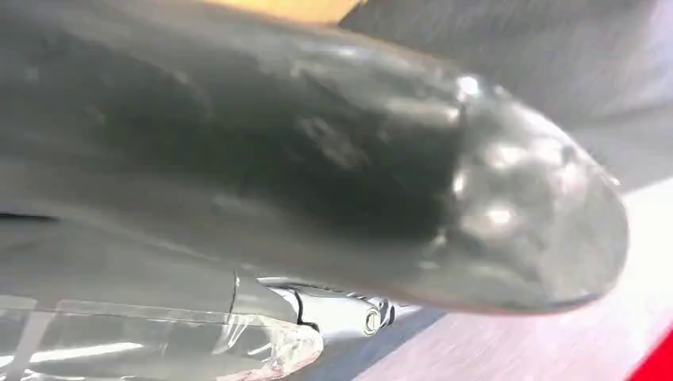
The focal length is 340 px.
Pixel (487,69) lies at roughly five feet from the camera.
